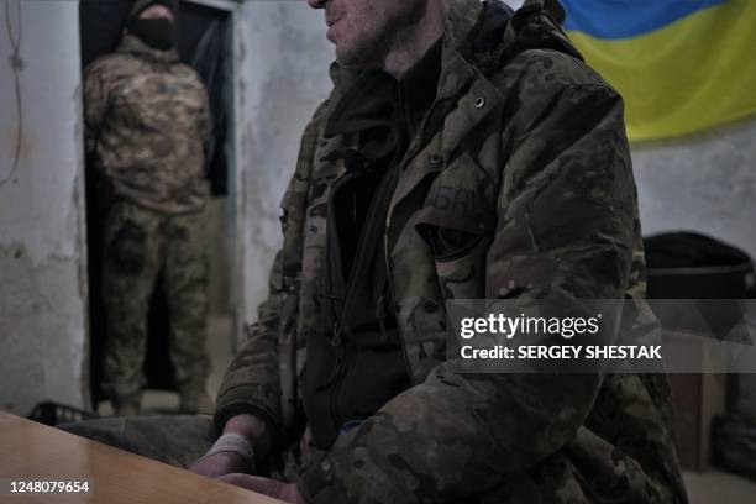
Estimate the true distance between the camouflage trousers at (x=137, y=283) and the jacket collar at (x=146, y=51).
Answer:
Looks like 2.9 ft.
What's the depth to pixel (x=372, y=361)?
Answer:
Looks like 7.7 ft.
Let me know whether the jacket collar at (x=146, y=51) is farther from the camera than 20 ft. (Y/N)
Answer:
N
